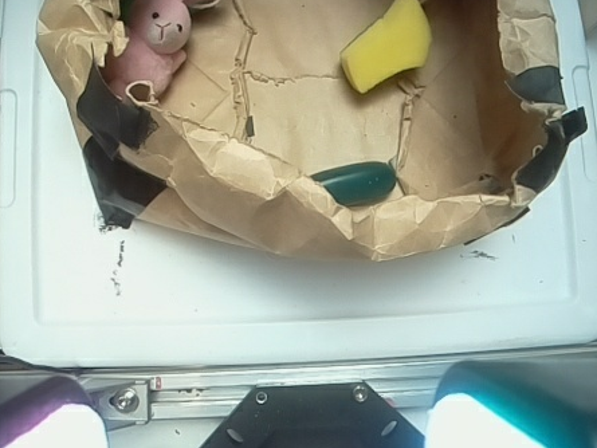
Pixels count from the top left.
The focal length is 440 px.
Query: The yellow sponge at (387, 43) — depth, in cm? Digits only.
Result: 28.6
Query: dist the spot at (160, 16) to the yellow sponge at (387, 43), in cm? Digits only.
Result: 14.1
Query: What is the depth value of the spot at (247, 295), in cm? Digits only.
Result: 28.1
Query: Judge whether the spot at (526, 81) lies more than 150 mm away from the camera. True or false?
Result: True
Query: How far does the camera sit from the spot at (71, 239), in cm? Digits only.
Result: 27.6
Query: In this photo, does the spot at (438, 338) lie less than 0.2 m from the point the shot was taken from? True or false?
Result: False
